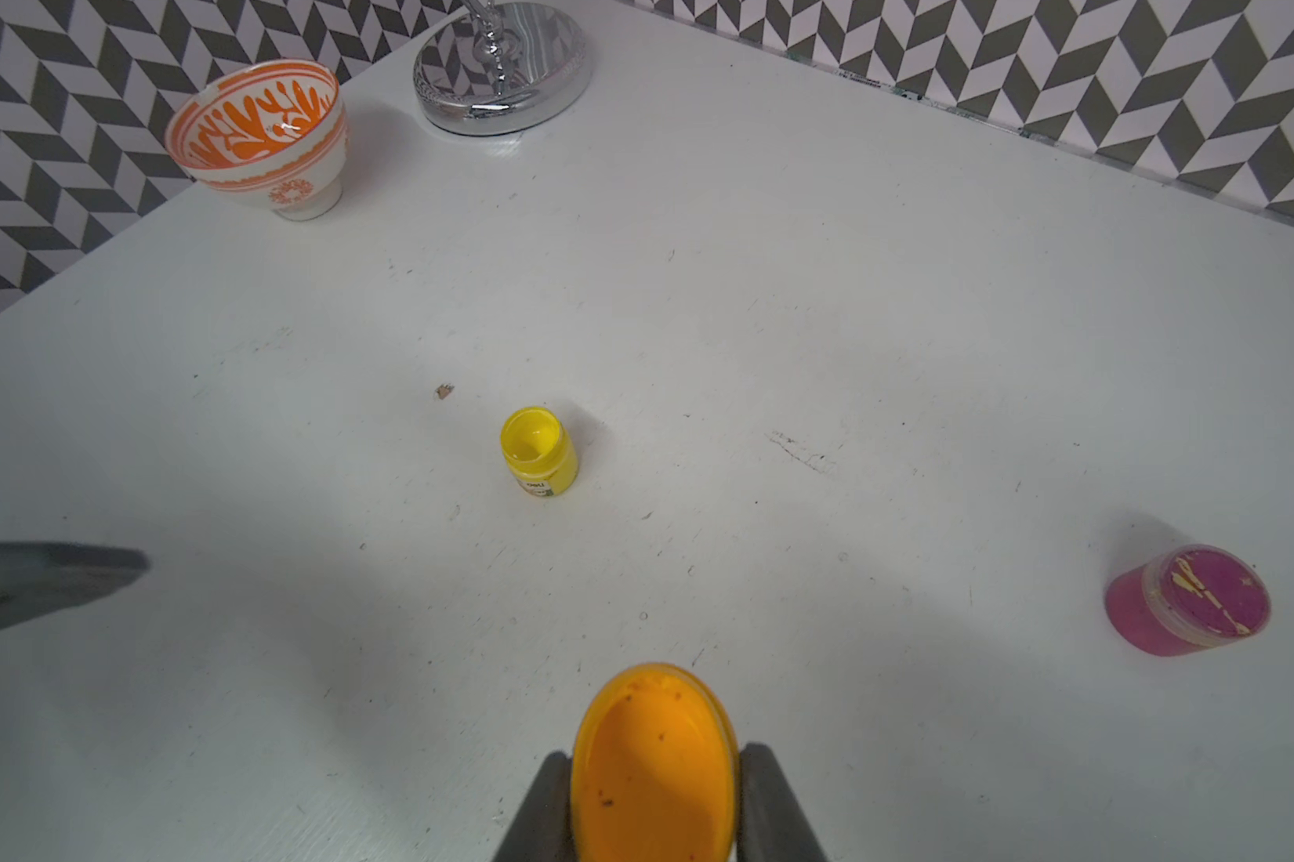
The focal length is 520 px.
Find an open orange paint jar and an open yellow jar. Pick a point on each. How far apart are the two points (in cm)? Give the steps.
Open orange paint jar: at (654, 802), depth ~ 8.4 cm
Open yellow jar: at (538, 451), depth ~ 26.2 cm
Difference in the image plane ~ 7.8 cm
Depth difference = 26.2 - 8.4 = 17.8 cm
Total distance = sqrt(difference in the image plane**2 + depth difference**2) = sqrt(7.8**2 + 17.8**2) = 19.4 cm
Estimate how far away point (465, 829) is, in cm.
20.9
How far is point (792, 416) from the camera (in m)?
0.29
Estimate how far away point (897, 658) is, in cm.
22.8
